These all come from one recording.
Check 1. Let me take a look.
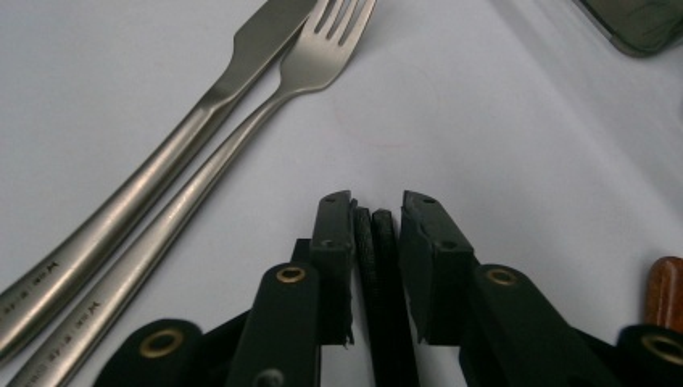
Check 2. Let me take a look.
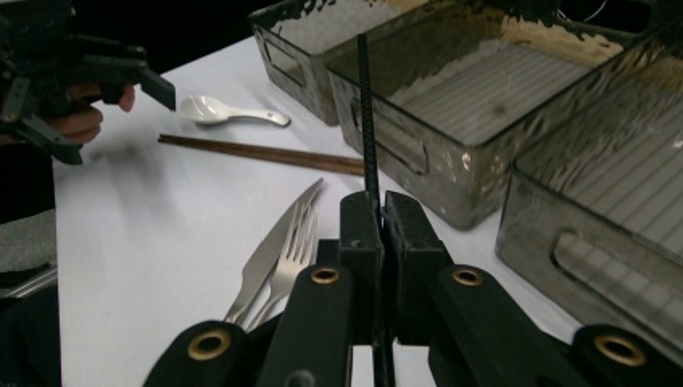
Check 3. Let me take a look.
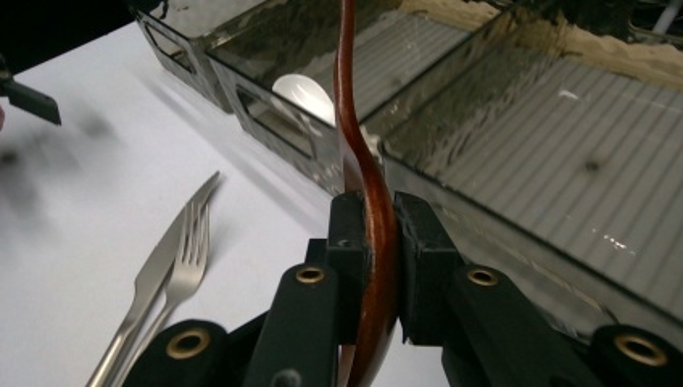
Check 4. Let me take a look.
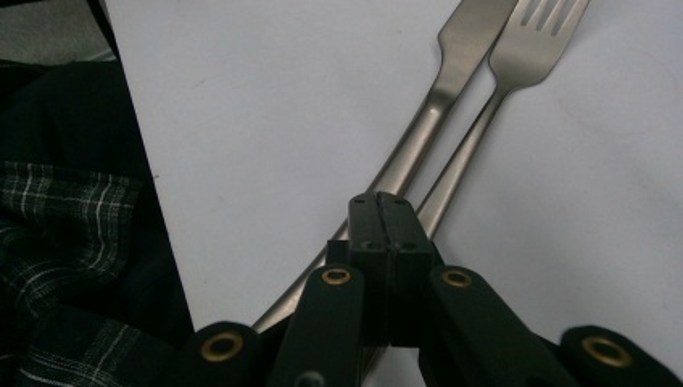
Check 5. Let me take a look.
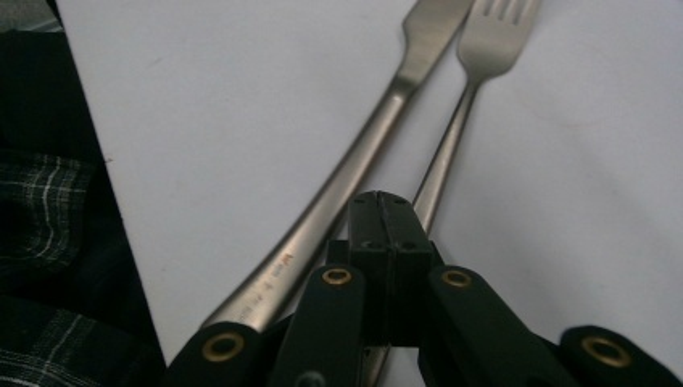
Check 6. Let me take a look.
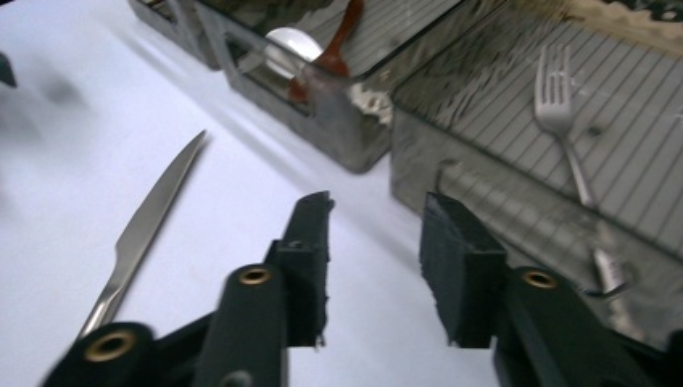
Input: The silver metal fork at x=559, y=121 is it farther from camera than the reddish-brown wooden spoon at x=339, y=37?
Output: No.
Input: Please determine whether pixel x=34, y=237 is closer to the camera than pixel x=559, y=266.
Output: No.
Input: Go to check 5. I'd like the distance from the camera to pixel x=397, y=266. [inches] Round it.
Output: 3
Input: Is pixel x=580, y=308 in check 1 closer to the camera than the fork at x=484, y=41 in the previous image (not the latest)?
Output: Yes.
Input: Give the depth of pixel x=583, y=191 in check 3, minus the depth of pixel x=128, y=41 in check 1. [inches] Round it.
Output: 3
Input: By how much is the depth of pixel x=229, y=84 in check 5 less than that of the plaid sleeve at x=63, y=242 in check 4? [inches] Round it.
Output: 3
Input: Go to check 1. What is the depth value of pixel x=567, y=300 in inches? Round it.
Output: 4
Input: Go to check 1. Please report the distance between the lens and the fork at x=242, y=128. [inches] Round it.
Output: 5
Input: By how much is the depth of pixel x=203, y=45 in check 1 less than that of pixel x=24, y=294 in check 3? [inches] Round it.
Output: 4
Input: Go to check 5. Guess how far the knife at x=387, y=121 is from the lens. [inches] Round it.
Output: 5
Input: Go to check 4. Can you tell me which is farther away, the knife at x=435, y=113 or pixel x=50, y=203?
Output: pixel x=50, y=203
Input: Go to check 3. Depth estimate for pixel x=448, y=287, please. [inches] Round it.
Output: 3
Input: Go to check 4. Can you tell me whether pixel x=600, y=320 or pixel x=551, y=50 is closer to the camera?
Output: pixel x=600, y=320
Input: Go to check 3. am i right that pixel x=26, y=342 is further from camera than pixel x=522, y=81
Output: No.
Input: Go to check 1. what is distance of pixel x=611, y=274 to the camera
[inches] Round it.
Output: 4
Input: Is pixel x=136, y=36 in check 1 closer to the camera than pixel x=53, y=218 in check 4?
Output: Yes.
